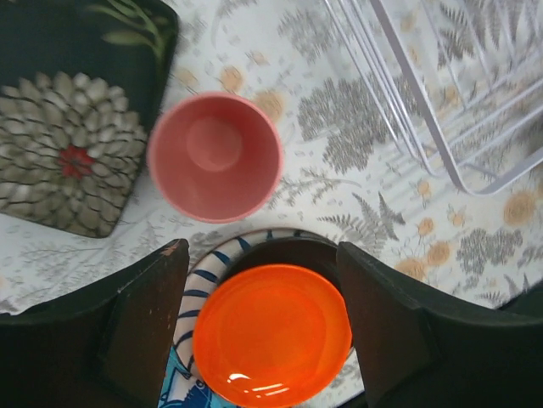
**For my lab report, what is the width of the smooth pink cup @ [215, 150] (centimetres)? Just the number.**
7.7

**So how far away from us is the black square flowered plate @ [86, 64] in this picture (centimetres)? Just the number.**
25.5

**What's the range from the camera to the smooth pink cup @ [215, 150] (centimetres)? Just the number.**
29.7

